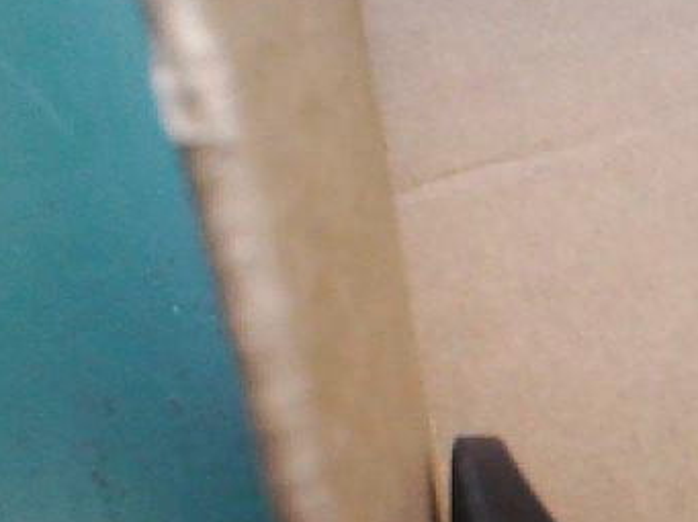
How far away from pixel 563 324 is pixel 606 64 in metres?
0.050

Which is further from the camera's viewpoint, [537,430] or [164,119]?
[164,119]

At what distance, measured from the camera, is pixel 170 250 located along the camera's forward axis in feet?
0.951

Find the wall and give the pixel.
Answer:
(297, 320)

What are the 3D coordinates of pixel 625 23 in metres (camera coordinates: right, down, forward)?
(0.052, -0.044, 0.186)

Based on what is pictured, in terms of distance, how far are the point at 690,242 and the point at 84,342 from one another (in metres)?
0.172

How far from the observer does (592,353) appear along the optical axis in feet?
0.640

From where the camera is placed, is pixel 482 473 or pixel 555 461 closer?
pixel 482 473

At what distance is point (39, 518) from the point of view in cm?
28.3

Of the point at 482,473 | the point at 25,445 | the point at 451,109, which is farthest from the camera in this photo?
the point at 25,445

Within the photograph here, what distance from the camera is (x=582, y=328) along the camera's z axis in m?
0.194

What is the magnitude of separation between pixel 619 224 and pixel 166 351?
0.143 metres

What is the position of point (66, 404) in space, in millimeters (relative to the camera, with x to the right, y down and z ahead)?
(-78, 40, 287)

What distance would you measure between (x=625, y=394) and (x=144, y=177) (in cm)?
15.7

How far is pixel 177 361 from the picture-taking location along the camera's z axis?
0.285 metres

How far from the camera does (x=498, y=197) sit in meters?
0.193

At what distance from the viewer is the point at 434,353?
0.648 ft

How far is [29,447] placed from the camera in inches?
11.26
